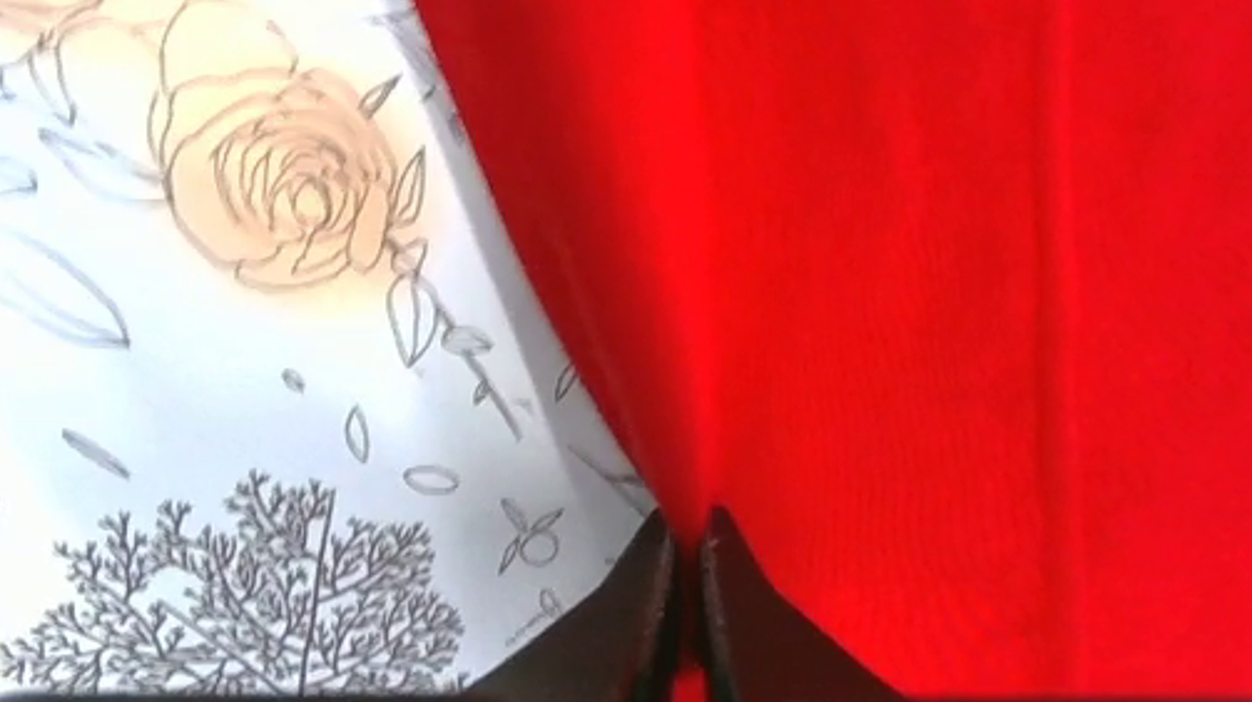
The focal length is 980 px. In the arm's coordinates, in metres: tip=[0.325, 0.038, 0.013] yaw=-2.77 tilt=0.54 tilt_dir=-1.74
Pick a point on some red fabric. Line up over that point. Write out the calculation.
Red fabric: pixel (989, 165)
Where the gripper would land: (684, 522)
Gap right in the picture ≈ 0.044 m
Gap up in the picture ≈ 0.052 m
Picture right, in the arm's axes = (cos(yaw), sin(yaw)) = (cos(-2.77), sin(-2.77)) = (-0.932, -0.363)
Picture up, in the arm's axes = (-sin(yaw), cos(yaw)) = (0.363, -0.932)
Move = gap right × picture right + gap up × picture up = 0.044 × (-0.932, -0.363) + 0.052 × (0.363, -0.932) = (-0.022, -0.064) m
New position = tip + move = (0.325, 0.038) + (-0.022, -0.064) = (0.303, -0.026) m
Length of the move = √((-0.022)² + (-0.064)²) = 0.068 m
Already lined up (within 0.02 m)? 0.068 ≥ 0.02, so no
